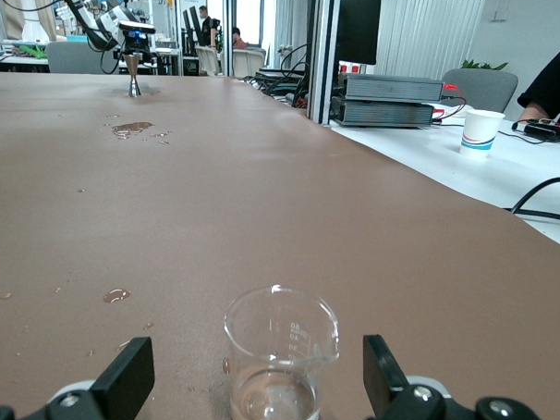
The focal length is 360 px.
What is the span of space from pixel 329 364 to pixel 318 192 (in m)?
0.27

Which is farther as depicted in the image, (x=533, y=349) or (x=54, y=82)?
(x=54, y=82)

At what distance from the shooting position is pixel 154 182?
18.32 inches

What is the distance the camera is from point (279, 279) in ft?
0.94

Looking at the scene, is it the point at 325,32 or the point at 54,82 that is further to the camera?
the point at 54,82

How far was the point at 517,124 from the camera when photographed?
102.3 centimetres

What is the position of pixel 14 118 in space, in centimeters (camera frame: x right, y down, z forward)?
(-56.0, -19.2, 75.1)

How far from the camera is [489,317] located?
0.844 ft

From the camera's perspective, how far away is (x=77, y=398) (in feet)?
0.34

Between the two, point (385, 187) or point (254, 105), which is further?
point (254, 105)

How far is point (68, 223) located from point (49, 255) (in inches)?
2.33

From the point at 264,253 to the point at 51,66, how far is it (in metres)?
2.74

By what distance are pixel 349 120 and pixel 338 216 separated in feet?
1.84

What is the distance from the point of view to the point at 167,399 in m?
0.19

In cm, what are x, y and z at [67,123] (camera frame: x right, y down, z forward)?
(-43.6, -17.8, 73.2)

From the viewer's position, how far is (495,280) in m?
0.30

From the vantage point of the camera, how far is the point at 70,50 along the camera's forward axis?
7.808 ft

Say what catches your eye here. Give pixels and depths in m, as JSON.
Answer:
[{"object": "cup", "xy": [281, 341], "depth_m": 0.226}]
